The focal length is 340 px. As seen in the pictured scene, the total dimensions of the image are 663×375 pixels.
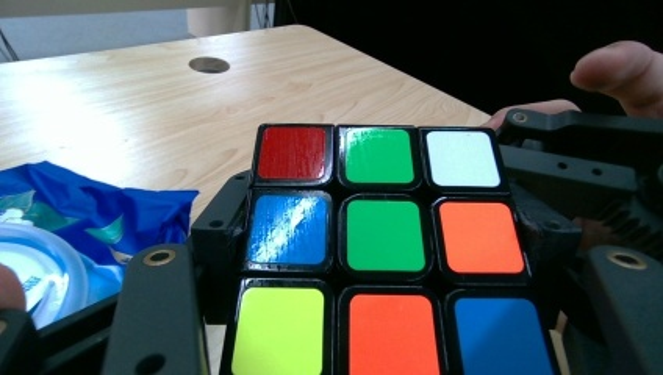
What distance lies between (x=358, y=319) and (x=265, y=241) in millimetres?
26

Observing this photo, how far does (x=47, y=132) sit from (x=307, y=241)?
1.023 ft

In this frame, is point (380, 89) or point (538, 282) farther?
point (380, 89)

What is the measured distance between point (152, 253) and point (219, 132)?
270 millimetres

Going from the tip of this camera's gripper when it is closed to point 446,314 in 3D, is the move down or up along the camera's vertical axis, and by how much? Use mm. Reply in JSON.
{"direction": "down", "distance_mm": 19}

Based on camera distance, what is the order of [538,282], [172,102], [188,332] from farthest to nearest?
1. [172,102]
2. [538,282]
3. [188,332]

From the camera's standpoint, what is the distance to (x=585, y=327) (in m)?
0.065

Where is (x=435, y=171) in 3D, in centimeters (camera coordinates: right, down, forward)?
(2.6, -0.4, 8.3)

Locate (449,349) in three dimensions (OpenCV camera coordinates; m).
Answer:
(0.022, 0.030, 0.062)

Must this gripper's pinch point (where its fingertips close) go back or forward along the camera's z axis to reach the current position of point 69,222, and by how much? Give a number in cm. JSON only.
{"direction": "forward", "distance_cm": 7.7}

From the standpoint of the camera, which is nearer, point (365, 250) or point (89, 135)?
point (365, 250)

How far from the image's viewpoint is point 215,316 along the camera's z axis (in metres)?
0.078

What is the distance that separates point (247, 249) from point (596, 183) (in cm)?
11.0

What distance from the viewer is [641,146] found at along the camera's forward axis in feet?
0.372

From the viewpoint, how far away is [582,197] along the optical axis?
0.112 m

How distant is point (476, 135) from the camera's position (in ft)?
0.293

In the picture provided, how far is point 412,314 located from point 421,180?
0.103 feet

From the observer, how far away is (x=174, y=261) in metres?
0.068

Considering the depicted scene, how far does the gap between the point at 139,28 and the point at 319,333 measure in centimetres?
212.4

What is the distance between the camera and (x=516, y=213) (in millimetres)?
77

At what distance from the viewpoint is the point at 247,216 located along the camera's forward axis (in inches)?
3.12

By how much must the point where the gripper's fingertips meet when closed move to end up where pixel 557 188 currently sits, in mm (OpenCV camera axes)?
(66, -6, 1)

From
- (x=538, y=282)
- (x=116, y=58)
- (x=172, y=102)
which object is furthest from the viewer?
(x=116, y=58)

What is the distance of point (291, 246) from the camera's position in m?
0.075

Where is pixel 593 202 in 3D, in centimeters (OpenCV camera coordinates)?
(8.8, 0.5, 11.2)

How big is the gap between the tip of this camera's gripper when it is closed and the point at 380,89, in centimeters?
38.3

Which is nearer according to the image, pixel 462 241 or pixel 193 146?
pixel 462 241
